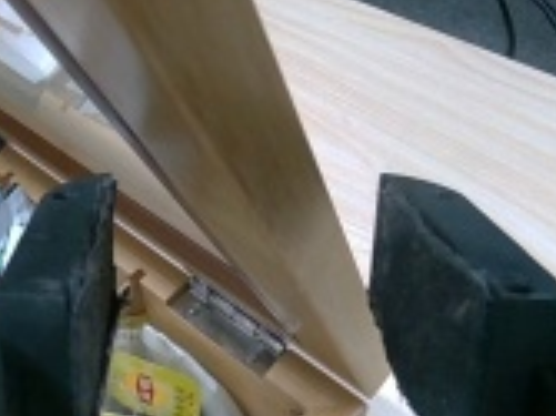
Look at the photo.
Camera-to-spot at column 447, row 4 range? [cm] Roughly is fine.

155 cm or so.

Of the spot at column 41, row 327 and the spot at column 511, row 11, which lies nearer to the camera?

That would be the spot at column 41, row 327.

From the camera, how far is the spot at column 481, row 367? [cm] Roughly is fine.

Somewhere near 8 cm.

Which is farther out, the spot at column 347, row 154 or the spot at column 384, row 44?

The spot at column 384, row 44 is deeper.

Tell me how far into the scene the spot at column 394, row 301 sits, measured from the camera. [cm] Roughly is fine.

9 cm, roughly.

